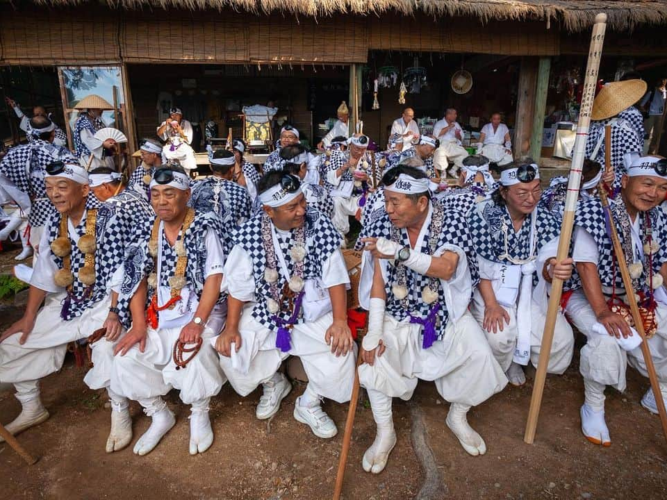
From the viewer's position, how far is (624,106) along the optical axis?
293 centimetres

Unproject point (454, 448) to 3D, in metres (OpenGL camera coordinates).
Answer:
(0.79, -1.30, -2.79)

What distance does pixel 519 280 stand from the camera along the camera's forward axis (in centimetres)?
309

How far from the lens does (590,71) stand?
2.32m

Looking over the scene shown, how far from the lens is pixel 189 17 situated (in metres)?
6.97

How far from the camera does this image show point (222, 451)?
9.40ft

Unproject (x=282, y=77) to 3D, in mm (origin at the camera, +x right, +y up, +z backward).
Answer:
(-1394, 4732, -11770)

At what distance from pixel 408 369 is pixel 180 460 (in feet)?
5.24

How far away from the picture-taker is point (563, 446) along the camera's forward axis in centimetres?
276

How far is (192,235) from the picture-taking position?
295 centimetres

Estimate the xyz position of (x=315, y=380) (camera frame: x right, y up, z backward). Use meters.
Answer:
(-0.12, -0.88, -2.89)

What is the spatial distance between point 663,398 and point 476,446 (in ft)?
4.53

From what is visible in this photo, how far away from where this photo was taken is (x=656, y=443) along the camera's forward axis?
2761 mm

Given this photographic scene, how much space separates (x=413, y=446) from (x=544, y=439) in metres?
0.87

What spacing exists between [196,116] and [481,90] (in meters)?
8.27

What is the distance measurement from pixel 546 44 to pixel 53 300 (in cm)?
864

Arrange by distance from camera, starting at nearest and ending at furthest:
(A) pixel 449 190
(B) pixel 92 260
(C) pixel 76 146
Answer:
(B) pixel 92 260 < (A) pixel 449 190 < (C) pixel 76 146

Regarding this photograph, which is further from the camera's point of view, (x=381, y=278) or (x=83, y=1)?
(x=83, y=1)

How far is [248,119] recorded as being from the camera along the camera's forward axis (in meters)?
10.9

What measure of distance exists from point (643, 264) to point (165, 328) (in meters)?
3.41

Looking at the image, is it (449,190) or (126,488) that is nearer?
(126,488)

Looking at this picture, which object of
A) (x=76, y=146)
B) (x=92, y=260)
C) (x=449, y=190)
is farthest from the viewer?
(x=76, y=146)

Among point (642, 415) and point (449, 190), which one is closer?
point (642, 415)
